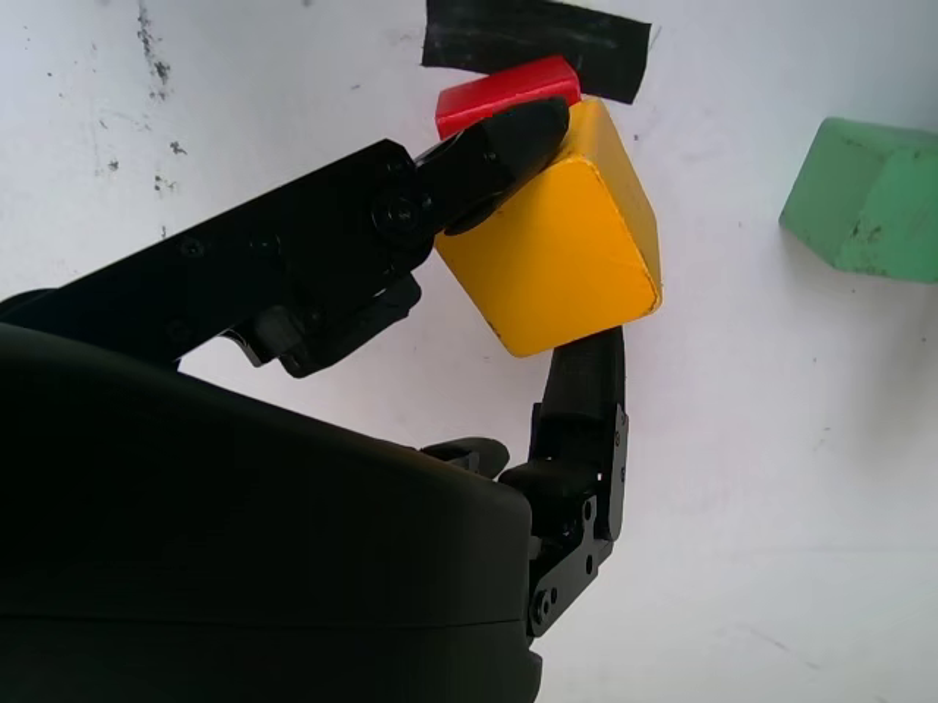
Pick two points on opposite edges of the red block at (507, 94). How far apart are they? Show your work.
Real size ≈ 4.8 cm
Opposite edges: (436, 113), (576, 76)
Size in the image = √((576 - 436)² + (113 - 76)²) = 145 px
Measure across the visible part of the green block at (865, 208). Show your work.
Real size ≈ 5.8 cm
Opposite edges: (855, 272), (878, 126)
Size in the image = √((878 - 855)² + (272 - 126)²) = 148 px
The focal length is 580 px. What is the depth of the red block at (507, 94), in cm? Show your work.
Depth = focal length · real size / size in the image = 580 · 4.8 / 145 = 19.2 cm
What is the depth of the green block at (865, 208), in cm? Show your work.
Depth = focal length · real size / size in the image = 580 · 5.8 / 148 = 22.7 cm
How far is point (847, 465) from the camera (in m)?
0.353
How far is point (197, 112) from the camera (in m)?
0.236
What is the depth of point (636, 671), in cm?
48.5
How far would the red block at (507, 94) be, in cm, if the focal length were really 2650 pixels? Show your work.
Depth = focal length · real size / size in the image = 2650 · 4.8 / 145 = 87.7 cm
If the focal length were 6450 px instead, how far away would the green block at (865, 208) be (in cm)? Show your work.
Depth = focal length · real size / size in the image = 6450 · 5.8 / 148 = 252.8 cm
